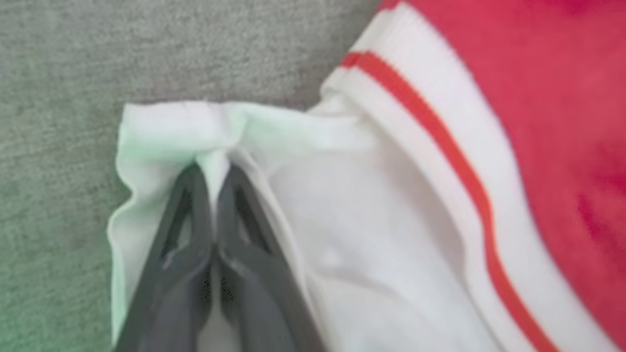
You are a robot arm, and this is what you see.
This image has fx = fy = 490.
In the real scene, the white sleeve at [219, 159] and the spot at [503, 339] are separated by 2.8 in, point to point.
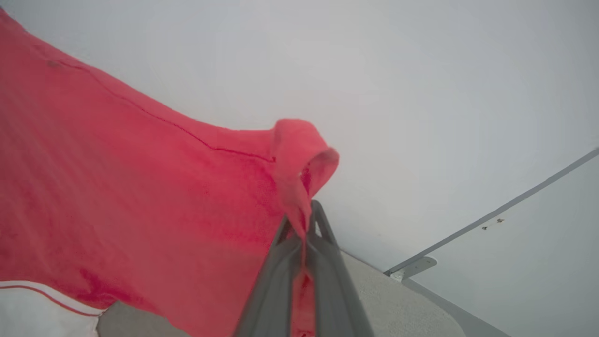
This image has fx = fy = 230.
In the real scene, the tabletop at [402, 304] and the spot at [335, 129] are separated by 13.8 in, point to point.
